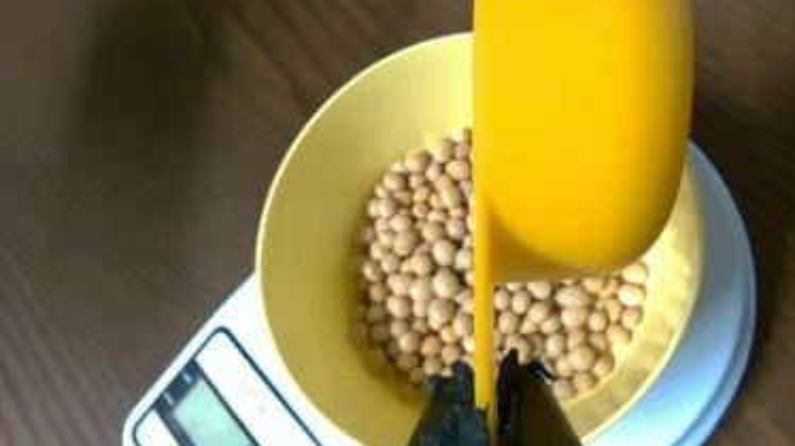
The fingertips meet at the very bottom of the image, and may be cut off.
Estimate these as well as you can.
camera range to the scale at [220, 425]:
24.5 cm
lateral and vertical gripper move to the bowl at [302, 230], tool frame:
left 5.0 cm; down 2.5 cm
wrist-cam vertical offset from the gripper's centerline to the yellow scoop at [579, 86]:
up 4.5 cm
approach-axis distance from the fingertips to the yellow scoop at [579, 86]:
1.7 cm
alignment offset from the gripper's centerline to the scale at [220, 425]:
left 9.0 cm; down 10.9 cm
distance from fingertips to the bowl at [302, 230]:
12.1 cm
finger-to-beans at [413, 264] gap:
11.8 cm
